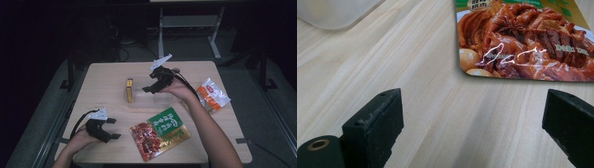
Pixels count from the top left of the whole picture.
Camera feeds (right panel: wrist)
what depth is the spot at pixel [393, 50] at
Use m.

0.171

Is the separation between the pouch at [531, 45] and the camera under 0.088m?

no

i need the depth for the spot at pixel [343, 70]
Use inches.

6.1

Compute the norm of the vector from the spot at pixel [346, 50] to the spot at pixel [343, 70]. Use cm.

2.1

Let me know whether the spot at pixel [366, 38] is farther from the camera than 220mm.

no

